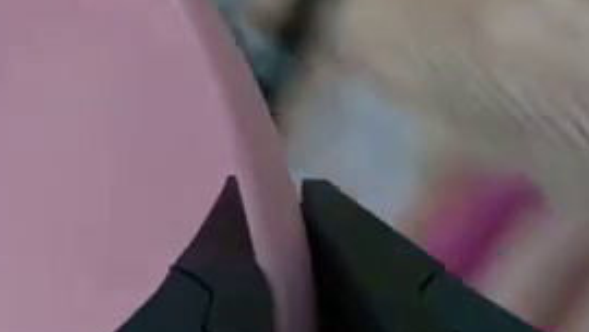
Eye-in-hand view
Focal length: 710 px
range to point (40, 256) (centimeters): 17
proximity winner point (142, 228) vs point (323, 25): point (142, 228)
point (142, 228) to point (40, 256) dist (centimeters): 4
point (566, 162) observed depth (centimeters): 64
